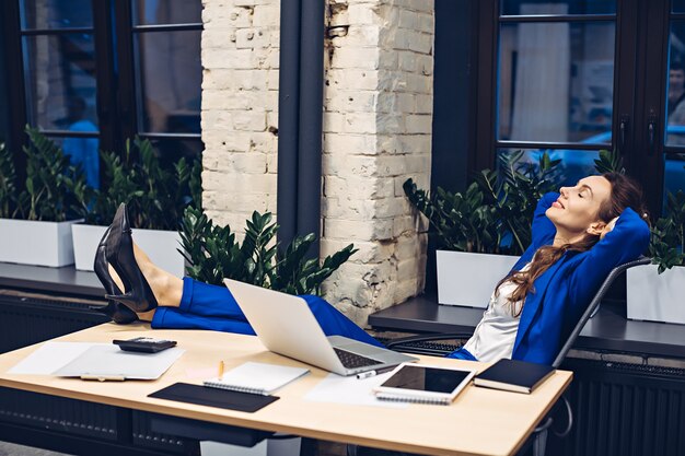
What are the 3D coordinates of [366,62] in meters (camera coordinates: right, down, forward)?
(0.09, -0.65, 3.75)

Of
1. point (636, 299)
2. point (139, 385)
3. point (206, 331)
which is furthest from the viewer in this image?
point (636, 299)

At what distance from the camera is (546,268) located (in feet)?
10.8

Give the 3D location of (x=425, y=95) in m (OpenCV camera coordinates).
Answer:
(0.36, -0.57, 4.15)

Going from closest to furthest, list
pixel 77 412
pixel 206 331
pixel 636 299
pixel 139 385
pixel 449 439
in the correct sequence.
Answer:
pixel 449 439 < pixel 139 385 < pixel 206 331 < pixel 636 299 < pixel 77 412

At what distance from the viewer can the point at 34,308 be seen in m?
4.45

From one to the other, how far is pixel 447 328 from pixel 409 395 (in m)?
1.46

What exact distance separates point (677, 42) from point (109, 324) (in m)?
2.52

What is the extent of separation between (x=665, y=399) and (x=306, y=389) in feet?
5.40

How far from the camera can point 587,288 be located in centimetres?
313

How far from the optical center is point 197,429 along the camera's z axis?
219 centimetres

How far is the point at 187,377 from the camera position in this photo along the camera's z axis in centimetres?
244

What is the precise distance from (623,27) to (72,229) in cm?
269

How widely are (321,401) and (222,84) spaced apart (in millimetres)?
2119

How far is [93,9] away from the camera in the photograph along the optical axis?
4977mm

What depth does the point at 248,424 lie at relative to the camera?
2.11 m

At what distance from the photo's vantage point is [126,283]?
3268 millimetres

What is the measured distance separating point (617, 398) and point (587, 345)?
25 centimetres

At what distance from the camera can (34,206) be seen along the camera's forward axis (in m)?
4.80

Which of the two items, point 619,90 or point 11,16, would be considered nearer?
point 619,90

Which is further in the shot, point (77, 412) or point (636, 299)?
point (77, 412)

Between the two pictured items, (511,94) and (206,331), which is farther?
(511,94)

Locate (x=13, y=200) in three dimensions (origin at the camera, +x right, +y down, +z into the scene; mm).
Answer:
(-1666, -139, 4859)
